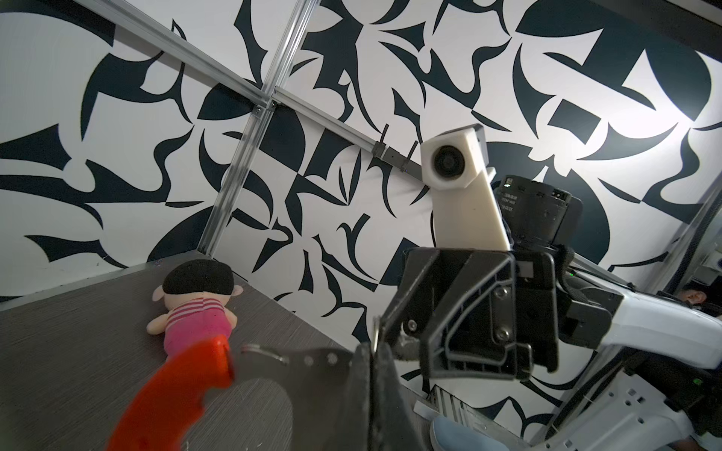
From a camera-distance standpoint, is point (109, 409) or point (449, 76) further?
point (449, 76)

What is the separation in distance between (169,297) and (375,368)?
51.9 cm

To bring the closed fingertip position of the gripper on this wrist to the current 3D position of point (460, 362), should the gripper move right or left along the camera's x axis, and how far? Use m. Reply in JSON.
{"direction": "right", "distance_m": 0.044}

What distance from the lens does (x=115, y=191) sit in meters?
0.449

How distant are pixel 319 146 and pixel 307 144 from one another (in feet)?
0.108

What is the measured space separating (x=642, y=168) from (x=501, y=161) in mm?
302

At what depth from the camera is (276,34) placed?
23.98 inches

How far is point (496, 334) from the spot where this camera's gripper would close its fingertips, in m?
0.083

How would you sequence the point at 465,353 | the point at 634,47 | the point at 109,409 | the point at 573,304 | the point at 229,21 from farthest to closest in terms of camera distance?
the point at 634,47
the point at 229,21
the point at 109,409
the point at 573,304
the point at 465,353

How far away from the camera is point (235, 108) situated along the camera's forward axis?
1.979 ft

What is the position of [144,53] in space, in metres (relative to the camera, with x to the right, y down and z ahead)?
(-0.352, -0.236, 0.393)

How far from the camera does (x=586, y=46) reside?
0.564 metres

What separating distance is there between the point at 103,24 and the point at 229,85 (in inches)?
8.02

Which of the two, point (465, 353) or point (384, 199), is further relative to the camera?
point (384, 199)

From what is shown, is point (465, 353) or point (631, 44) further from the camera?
point (631, 44)

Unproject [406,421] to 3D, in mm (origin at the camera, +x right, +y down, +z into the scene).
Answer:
(9, 47, 61)

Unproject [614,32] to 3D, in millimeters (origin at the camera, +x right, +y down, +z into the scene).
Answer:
(539, -377, 554)

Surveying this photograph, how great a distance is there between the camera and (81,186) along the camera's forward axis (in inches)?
15.74

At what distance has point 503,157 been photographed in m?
0.607

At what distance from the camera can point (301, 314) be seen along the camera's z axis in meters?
0.716

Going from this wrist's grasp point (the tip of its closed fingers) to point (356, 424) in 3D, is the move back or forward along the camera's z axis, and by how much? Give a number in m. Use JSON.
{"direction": "back", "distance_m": 0.032}

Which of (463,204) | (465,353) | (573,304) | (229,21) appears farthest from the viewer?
(229,21)

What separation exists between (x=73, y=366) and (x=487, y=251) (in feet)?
1.698

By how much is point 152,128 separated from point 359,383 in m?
0.580

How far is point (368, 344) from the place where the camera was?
3.71 inches

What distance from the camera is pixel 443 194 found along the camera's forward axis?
0.568 ft

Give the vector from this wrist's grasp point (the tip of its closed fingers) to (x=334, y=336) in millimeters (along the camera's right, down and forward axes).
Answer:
(-98, 266, 612)
